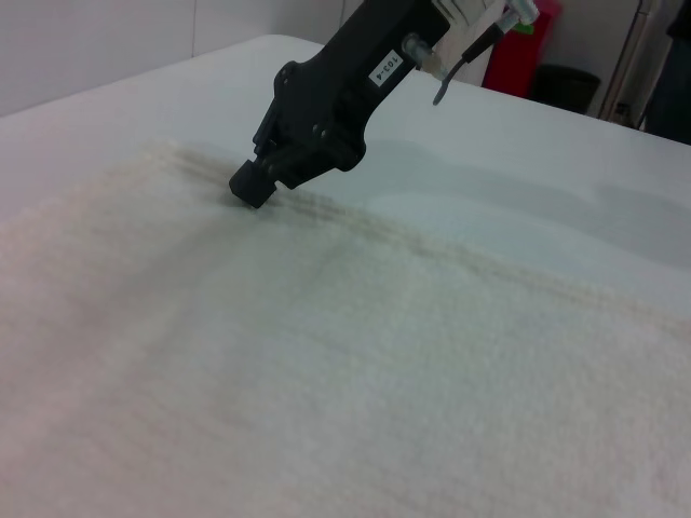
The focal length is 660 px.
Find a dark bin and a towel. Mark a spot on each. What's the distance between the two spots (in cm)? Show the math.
Dark bin: pixel (567, 85), depth ≈ 298.0 cm
Towel: pixel (323, 366), depth ≈ 27.5 cm
Gap in the image plane ≈ 132.9 cm
Depth gap = 298.0 − 27.5 = 270.5 cm
Total distance = √(gap in the image plane² + depth gap²) = √(132.9² + 270.5²) = 301.4 cm
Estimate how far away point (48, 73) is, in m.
0.478
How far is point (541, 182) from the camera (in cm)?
51.7
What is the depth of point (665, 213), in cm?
50.5
